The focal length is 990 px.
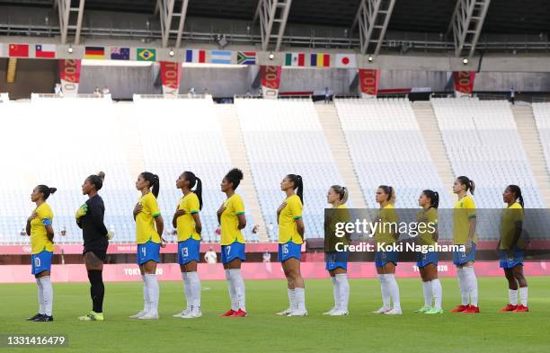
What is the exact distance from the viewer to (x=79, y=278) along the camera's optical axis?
37.8 m

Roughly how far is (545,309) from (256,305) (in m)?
6.13

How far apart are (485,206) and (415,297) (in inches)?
1231

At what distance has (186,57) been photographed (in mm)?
56562

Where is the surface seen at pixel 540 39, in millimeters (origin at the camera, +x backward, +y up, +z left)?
(-62406, 8616, -16751)

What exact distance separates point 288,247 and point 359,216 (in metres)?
34.8

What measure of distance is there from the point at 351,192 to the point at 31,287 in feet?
85.7

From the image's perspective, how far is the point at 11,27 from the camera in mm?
54125

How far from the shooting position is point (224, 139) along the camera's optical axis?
56.2 metres

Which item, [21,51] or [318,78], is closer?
[21,51]

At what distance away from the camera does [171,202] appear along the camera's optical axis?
51281 millimetres

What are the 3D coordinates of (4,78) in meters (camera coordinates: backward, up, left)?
(-58.88, 5.83, 16.12)

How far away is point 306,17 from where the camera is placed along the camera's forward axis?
5975 cm

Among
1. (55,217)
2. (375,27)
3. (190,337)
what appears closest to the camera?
(190,337)

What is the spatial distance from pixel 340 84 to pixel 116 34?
15.8 meters

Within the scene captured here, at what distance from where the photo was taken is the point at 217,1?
186 feet

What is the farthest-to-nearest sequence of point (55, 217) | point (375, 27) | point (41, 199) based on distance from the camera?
1. point (375, 27)
2. point (55, 217)
3. point (41, 199)

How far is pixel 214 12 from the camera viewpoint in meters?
57.8

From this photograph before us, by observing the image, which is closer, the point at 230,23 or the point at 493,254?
the point at 493,254

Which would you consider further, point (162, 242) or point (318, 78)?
point (318, 78)

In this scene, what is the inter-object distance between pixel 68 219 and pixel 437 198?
108ft

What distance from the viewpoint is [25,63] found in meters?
58.9

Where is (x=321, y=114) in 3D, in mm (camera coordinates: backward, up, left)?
(-59688, 3741, -2792)
